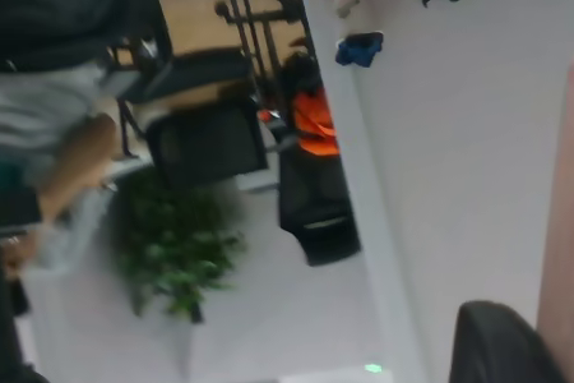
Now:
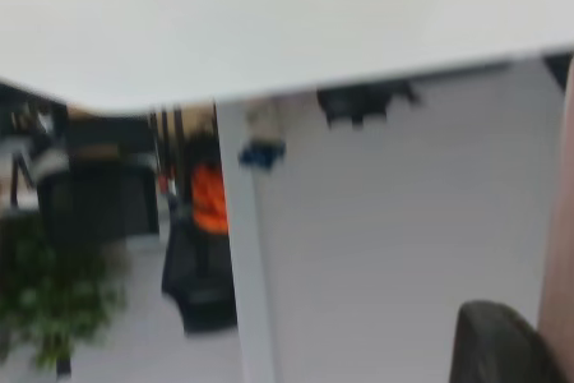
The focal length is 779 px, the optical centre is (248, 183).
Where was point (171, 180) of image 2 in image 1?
[273, 112]
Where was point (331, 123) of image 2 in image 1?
[426, 2]
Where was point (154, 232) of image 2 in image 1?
[264, 168]
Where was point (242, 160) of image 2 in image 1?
[341, 62]
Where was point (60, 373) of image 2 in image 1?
[194, 322]
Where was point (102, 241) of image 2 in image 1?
[215, 180]
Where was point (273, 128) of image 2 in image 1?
[368, 21]
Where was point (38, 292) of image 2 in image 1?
[162, 246]
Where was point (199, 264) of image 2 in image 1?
[312, 193]
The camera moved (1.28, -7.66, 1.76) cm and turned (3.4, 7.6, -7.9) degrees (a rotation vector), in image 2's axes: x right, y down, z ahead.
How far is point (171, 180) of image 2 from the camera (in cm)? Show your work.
Same point in image 1: (273, 112)
Lens distortion: small
With the camera's turn undone = (273, 112) rotated by (-3.4, -7.6, 7.9) degrees = (176, 155)
Shift in y = 155 − 180 = -25 px
Pixels from centre = 155 − 183 = -28 px
Depth = (focal length × move down − pixels from centre × move ahead) / shift = (779 × (-7.66) − (-28) × 1.76) / (-25) = (-5967.14 − (-49.28)) / (-25) = -5917.86 / (-25) = 236.7 cm
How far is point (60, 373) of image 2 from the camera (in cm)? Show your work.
Same point in image 1: (194, 322)
Lens distortion: small
With the camera's turn undone = (194, 322) rotated by (-3.4, -7.6, 7.9) degrees = (65, 357)
Shift in y = 357 − 373 = -16 px
Pixels from centre = 357 − 183 = 174 px
Depth = (focal length × move down − pixels from centre × move ahead) / shift = (779 × (-7.66) − 174 × 1.76) / (-16) = (-5967.14 − 306.24) / (-16) = -6273.38 / (-16) = 392.1 cm
